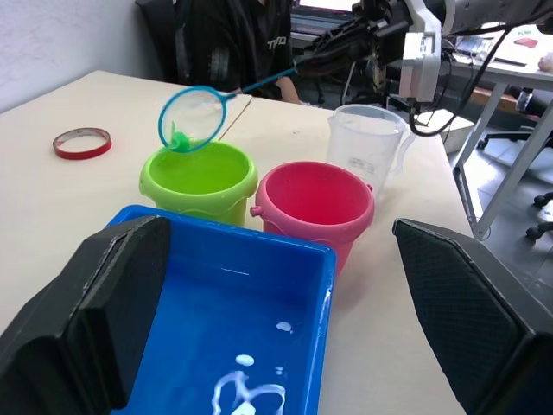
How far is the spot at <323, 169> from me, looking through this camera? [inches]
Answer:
About 14.8 in
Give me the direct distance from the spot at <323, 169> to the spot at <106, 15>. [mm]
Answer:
About 786 mm
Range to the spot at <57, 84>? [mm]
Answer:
About 750 mm
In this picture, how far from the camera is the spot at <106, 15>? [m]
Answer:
About 0.834 m
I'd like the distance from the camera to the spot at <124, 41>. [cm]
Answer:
About 90.1 cm
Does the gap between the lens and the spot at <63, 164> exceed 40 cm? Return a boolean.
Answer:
True
